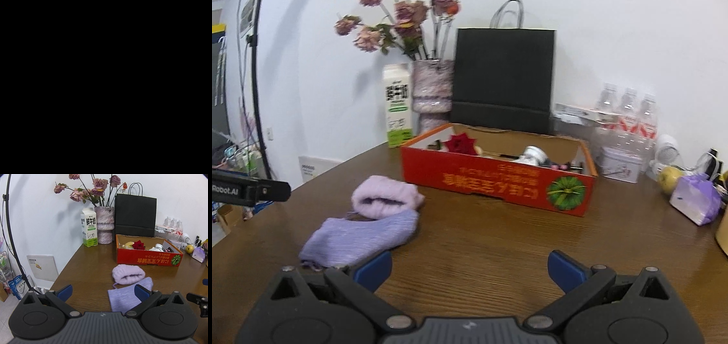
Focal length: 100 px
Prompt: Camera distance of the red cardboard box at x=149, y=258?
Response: 37.7 centimetres

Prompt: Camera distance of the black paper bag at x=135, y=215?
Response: 51.7 centimetres

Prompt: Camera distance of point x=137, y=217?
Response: 51.9 centimetres

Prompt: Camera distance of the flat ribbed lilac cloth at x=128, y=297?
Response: 24.3 centimetres

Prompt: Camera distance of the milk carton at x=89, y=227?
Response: 53.1 centimetres

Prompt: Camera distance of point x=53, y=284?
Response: 29.9 centimetres

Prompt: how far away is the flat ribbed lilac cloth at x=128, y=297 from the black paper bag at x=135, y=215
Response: 47.5 centimetres

